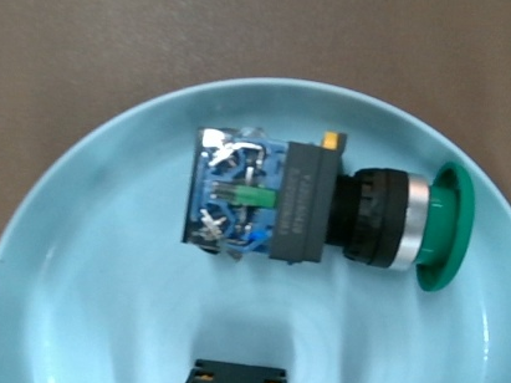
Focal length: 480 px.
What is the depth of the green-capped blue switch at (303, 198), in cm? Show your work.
Real size: about 7.9 cm
Edges: (192, 180), (473, 226)
Size in pixels = sqrt((473 - 192)^2 + (226 - 180)^2) = 285 px
Distance = focal length * real size / size in pixels = 480 * 7.9 / 285 = 13.3 cm
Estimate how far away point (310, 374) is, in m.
0.17
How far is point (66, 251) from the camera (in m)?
0.16
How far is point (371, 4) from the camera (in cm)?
15.3
